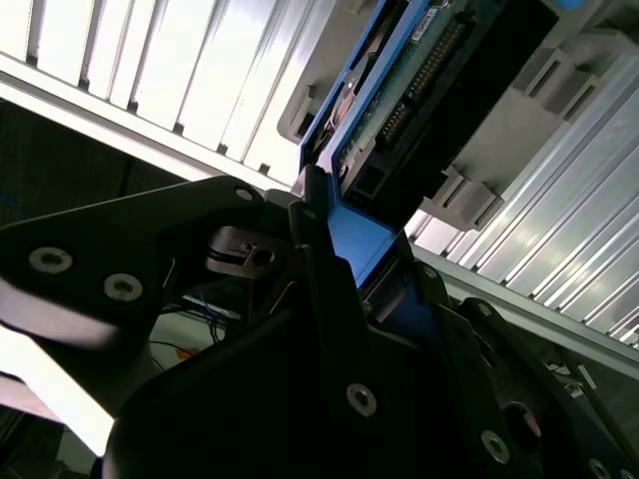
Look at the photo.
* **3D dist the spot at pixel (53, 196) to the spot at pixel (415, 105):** 147 centimetres
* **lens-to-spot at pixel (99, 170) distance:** 123 centimetres
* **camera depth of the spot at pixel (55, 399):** 7 centimetres
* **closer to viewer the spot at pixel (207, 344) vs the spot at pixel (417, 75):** the spot at pixel (417, 75)
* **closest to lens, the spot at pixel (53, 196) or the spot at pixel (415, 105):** the spot at pixel (415, 105)
